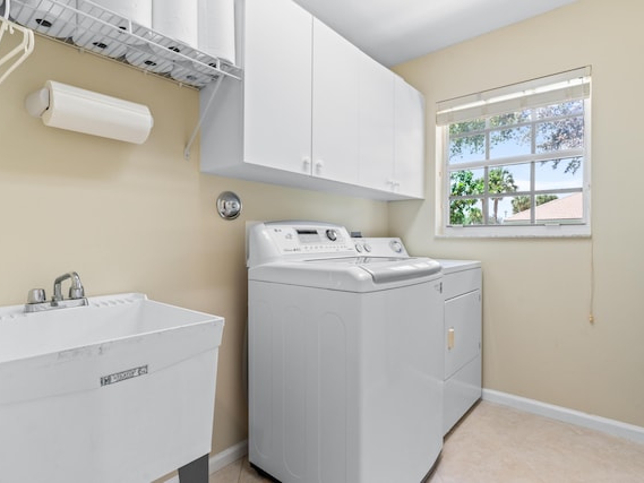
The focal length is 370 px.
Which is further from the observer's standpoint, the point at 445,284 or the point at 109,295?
the point at 445,284

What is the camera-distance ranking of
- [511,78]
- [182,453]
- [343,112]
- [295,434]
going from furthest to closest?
1. [511,78]
2. [343,112]
3. [295,434]
4. [182,453]

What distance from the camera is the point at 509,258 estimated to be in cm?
240

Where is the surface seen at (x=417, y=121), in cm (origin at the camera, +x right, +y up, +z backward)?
(69, 87, -264)

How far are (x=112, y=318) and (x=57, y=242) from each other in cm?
34

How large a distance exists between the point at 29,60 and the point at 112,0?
412mm

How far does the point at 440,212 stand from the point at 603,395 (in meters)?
1.50

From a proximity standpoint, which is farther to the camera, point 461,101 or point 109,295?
point 461,101

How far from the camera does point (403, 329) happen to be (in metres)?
1.49

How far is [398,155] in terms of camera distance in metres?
2.44

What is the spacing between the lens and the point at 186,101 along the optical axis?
1697 mm

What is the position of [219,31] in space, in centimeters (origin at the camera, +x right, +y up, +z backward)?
(-38, 78, -138)

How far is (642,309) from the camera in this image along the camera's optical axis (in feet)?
6.38

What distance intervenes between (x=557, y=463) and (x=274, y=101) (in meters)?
2.20

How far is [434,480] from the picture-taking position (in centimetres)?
169

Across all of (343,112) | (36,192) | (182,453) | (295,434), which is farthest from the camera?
(343,112)

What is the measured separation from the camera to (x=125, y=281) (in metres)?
1.51

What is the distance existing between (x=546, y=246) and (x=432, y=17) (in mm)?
1587

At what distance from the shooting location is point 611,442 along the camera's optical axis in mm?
1949

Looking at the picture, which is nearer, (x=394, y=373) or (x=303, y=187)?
(x=394, y=373)

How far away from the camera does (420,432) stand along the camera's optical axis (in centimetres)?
160

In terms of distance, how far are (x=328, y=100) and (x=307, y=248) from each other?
763 mm

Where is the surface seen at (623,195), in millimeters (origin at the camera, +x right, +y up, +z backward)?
(1679, 259, -1994)
